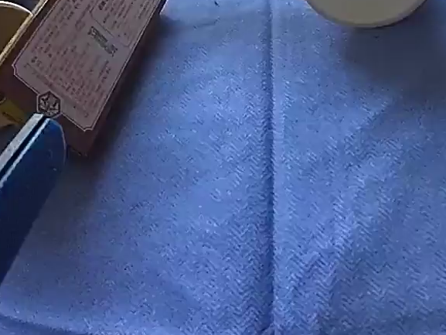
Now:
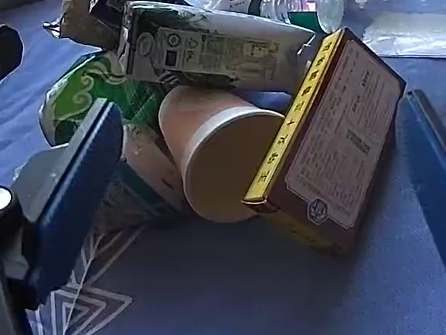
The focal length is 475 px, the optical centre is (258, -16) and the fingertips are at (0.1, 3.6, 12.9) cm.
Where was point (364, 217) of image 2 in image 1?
[109, 122]
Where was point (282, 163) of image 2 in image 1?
[11, 50]
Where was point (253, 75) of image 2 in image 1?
out of view
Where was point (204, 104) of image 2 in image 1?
out of view
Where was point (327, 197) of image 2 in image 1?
[61, 92]
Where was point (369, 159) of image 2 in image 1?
[115, 61]
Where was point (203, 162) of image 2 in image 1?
out of view
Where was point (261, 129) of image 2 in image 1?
[4, 22]
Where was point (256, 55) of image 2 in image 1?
out of view
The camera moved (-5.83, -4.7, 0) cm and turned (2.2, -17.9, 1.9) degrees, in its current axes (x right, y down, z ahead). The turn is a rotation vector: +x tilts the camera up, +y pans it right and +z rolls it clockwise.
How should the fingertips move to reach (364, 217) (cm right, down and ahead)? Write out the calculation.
Match in image 1: (109, 122)
Lens distortion: too large to triangulate
Depth by eye ~ 23.6 cm
Right of the camera ~ 5.9 cm
Down from the camera ~ 12.9 cm
Offset = (right, down, depth) - fingertips = (5.9, 12.9, 23.6) - (0.1, 3.6, 12.9) = (5.8, 9.3, 10.7) cm
Is that point where the fingertips would close? no
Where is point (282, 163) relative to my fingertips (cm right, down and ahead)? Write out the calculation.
Match in image 1: (11, 50)
Lens distortion: too large to triangulate
Depth by eye ~ 21.8 cm
Right of the camera ~ 1.2 cm
Down from the camera ~ 8.6 cm
Offset = (right, down, depth) - fingertips = (1.2, 8.6, 21.8) - (0.1, 3.6, 12.9) = (1.1, 5.0, 8.9) cm
Is that point where the fingertips would close? no
